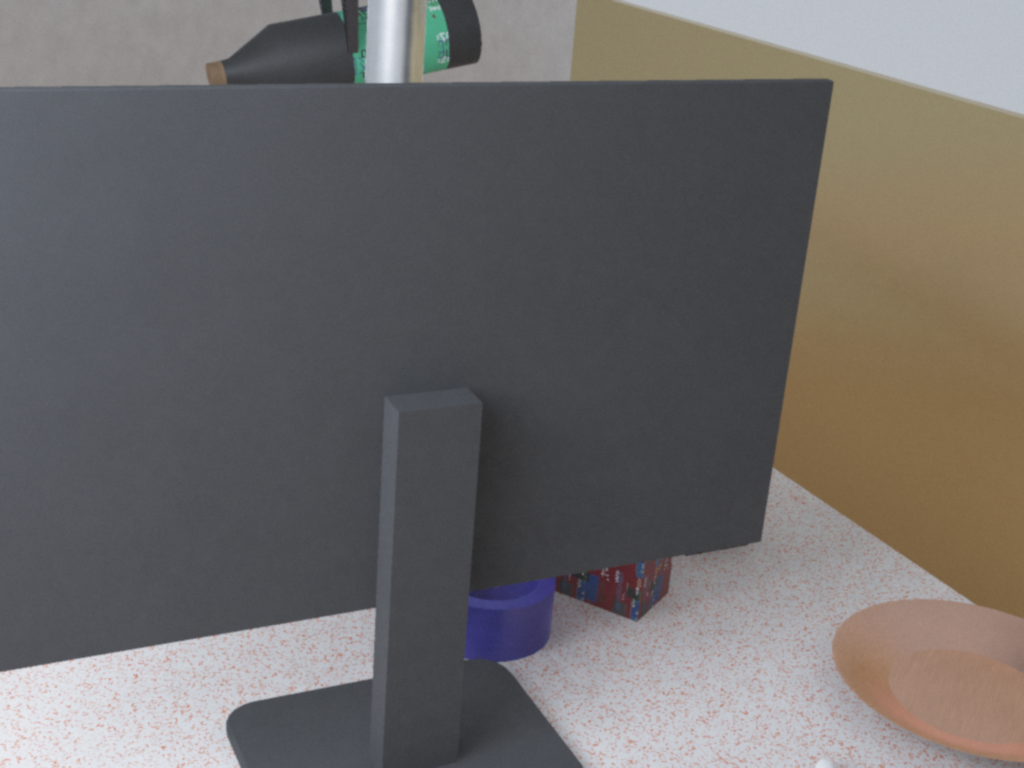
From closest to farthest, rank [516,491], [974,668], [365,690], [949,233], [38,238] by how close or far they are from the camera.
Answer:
1. [38,238]
2. [516,491]
3. [365,690]
4. [974,668]
5. [949,233]

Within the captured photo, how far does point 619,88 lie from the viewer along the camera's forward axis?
2.828 feet

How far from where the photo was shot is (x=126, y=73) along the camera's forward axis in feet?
13.948

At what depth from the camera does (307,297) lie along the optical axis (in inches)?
32.57

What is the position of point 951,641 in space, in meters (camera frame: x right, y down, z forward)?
(0.365, 0.214, 1.177)

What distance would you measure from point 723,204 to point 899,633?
44.7cm

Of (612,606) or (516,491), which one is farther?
(612,606)

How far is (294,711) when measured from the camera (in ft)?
3.335

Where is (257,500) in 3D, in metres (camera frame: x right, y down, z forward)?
(-0.155, 0.071, 0.864)

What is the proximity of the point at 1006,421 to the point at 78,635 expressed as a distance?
1.143m

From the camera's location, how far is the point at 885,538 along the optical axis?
183.4cm

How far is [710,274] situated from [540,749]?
35.2 cm

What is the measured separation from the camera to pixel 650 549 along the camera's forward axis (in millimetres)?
1013

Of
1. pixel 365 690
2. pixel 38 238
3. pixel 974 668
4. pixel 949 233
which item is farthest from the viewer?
pixel 949 233

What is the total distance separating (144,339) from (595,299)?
11.29 inches

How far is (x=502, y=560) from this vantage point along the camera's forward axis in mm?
961

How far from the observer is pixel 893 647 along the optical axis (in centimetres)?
116.0

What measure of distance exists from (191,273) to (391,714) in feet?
1.084

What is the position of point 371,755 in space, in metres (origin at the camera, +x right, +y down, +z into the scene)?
(-0.096, 0.254, 0.969)

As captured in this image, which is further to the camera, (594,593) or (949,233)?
(949,233)

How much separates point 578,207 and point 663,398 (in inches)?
6.27

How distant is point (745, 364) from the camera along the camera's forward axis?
986 mm
